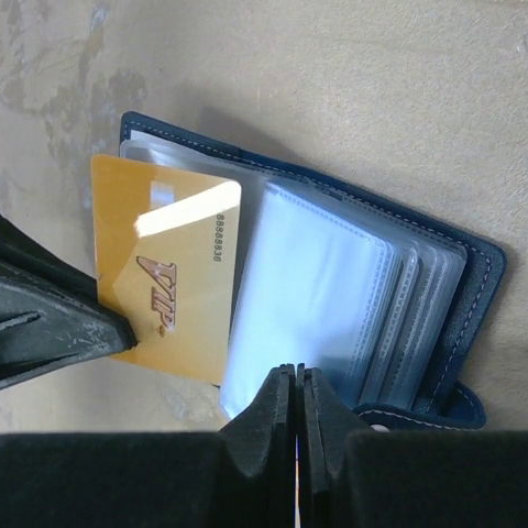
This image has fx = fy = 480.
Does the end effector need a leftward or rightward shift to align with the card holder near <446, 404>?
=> right
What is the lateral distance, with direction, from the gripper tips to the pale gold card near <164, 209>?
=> left: 4.5 centimetres
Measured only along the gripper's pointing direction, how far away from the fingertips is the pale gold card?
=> 5.1 centimetres
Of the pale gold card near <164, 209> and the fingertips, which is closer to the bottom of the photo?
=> the fingertips
